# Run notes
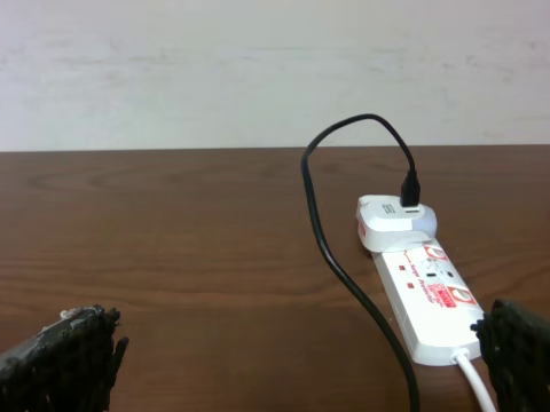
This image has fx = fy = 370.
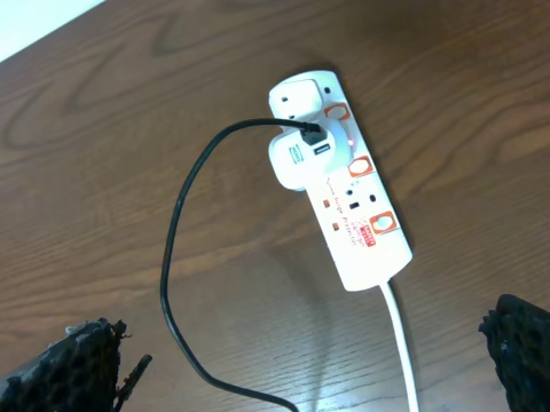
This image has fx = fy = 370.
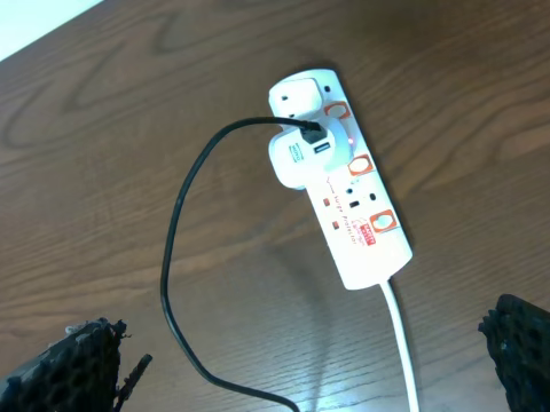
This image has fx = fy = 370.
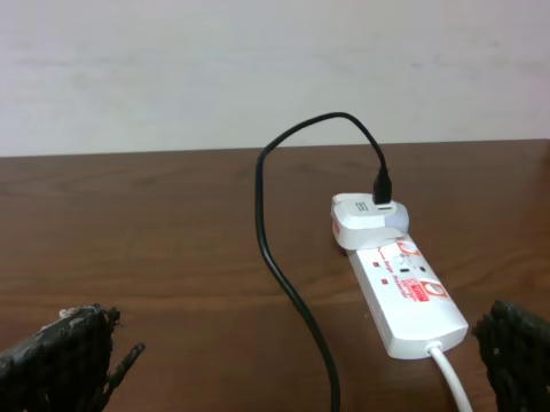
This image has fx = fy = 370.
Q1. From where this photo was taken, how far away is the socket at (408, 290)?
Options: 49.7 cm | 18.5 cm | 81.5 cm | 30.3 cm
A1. 30.3 cm

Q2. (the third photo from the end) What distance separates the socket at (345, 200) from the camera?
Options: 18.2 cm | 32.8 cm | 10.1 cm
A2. 32.8 cm

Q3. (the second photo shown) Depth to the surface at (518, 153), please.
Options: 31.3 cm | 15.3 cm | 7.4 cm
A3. 31.3 cm

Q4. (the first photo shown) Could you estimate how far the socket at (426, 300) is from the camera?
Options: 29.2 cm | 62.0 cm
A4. 29.2 cm

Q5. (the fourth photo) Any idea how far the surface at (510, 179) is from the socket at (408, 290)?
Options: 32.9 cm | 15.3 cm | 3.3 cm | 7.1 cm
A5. 32.9 cm

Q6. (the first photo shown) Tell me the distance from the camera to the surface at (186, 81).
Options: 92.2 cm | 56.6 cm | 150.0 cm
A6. 56.6 cm

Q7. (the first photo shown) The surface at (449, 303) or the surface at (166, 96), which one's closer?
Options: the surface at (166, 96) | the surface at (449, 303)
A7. the surface at (449, 303)

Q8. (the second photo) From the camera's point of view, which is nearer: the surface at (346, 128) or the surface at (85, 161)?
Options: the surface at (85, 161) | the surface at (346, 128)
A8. the surface at (346, 128)

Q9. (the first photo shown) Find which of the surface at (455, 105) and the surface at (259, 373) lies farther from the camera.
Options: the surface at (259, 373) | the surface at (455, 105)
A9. the surface at (455, 105)

